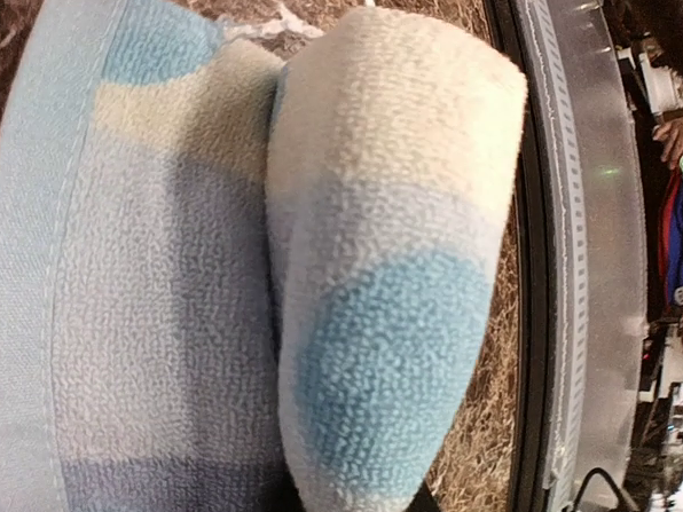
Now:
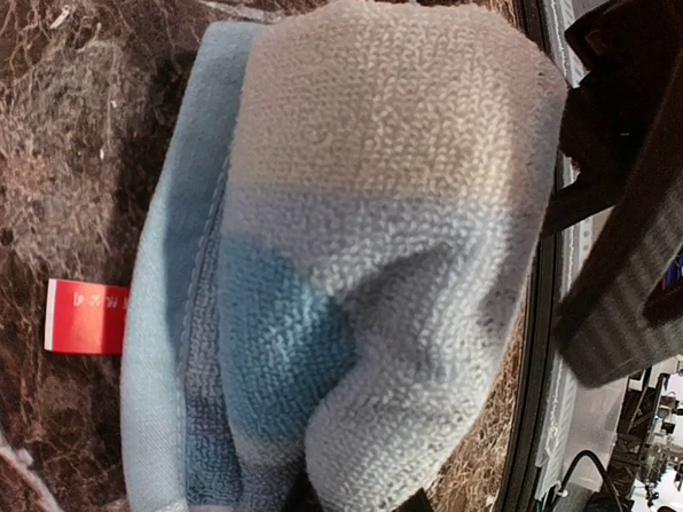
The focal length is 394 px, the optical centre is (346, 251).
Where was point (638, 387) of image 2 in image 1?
[649, 399]
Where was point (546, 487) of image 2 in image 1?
[556, 509]
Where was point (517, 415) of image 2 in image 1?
[518, 436]
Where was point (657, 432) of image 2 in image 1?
[672, 442]
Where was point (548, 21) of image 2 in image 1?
[524, 27]
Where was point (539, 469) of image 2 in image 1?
[547, 491]
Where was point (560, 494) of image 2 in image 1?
out of view
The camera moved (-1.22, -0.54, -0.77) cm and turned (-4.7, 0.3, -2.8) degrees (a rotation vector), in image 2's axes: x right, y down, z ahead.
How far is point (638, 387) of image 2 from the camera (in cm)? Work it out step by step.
Same point in image 1: (649, 399)
Lens distortion: too large to triangulate
Estimated depth: about 58.6 cm
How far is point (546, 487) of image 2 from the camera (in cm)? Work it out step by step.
Same point in image 1: (556, 509)
Lens distortion: too large to triangulate
Estimated depth: about 27.9 cm
